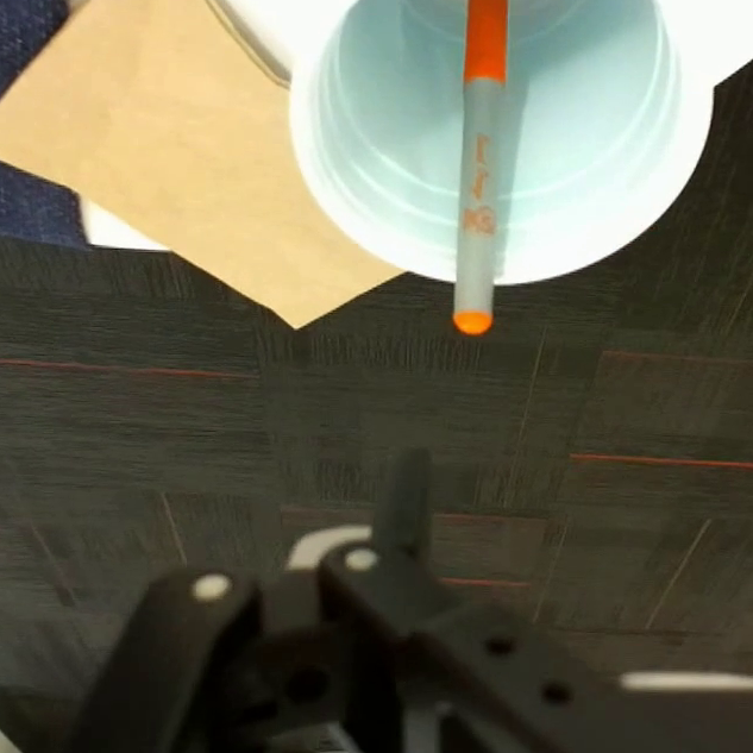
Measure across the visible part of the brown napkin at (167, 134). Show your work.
Physical size ≈ 15.8 cm
Endpoints: (55, 37), (355, 296)
Apparent size = √((355 − 55)² + (296 − 37)²) = 396 px
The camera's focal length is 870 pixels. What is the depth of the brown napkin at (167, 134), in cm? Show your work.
Depth = focal length × physical size / apparent size = 870 × 15.8 / 396 = 34.7 cm
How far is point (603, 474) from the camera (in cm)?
184.9
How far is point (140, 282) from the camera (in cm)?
140.6
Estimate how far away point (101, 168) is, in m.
0.339
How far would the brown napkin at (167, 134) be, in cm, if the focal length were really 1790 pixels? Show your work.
Depth = focal length × physical size / apparent size = 1790 × 15.8 / 396 = 71.4 cm
